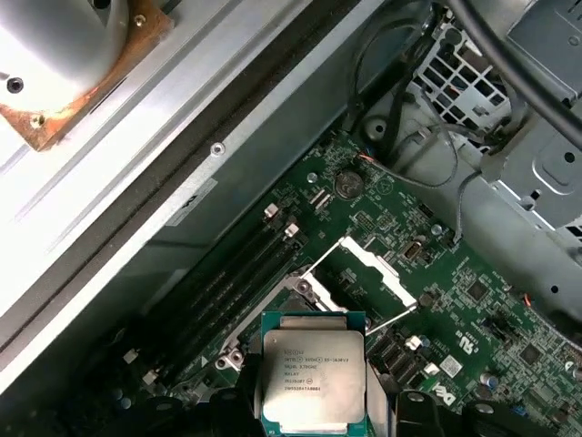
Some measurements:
distance from camera to the point at x=399, y=303 (cm): 26.5
direct distance the point at x=39, y=109–the point at x=426, y=91 (cm): 31.2
the point at x=39, y=109 z-depth (cm): 29.4
the point at x=208, y=392 distance from lens (cm): 26.0
the point at x=88, y=167 depth value (cm): 30.2
the point at x=426, y=91 camera range (cm): 27.1
camera-to-point at x=214, y=278 distance (cm): 26.8
distance from camera to the point at x=252, y=150 (cm): 17.9
